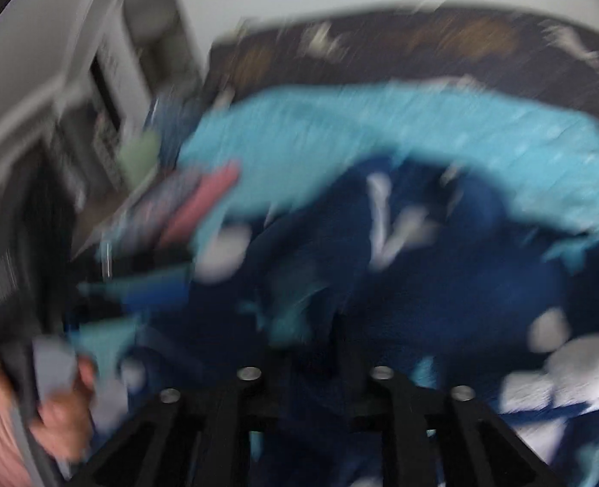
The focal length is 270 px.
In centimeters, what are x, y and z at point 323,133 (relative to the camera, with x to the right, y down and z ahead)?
(5.7, -27.4, 61.8)

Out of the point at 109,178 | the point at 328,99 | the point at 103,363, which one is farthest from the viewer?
the point at 109,178

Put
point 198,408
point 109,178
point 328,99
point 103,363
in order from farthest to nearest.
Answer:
point 109,178
point 328,99
point 103,363
point 198,408

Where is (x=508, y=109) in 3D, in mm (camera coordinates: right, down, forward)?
(464, -313, 402)

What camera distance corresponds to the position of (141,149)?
0.982 meters

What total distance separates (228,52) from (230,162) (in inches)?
29.16

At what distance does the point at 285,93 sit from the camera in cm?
80.6

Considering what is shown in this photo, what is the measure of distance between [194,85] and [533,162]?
49.40 inches

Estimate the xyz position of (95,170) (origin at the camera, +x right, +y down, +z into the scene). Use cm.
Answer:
(-295.6, -107.3, 287.8)

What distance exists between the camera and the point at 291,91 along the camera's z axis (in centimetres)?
84.7

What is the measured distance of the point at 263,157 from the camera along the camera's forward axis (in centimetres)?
67.3

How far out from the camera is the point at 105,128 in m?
2.576

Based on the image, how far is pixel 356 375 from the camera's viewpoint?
0.252 feet

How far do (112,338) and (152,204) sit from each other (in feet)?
1.035

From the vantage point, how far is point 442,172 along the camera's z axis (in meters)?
0.245

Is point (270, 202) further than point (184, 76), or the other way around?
point (184, 76)

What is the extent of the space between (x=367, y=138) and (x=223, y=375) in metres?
0.532

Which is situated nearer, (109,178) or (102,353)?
(102,353)

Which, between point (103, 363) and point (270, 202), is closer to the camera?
point (103, 363)

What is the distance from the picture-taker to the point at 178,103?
0.977 m

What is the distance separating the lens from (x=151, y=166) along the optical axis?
1.019 metres

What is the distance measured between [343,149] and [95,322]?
0.545 meters

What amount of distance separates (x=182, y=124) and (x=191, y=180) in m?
0.657
